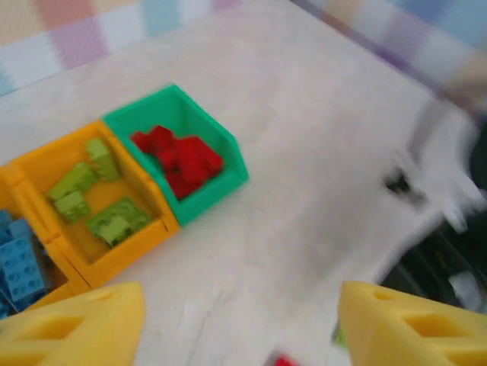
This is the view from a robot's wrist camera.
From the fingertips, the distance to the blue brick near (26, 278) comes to 332 mm.
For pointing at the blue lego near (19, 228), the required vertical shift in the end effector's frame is down.
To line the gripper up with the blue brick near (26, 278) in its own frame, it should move 231 mm to the left and 160 mm down.
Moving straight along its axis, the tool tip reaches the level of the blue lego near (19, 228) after 228 mm.
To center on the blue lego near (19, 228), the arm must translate left.
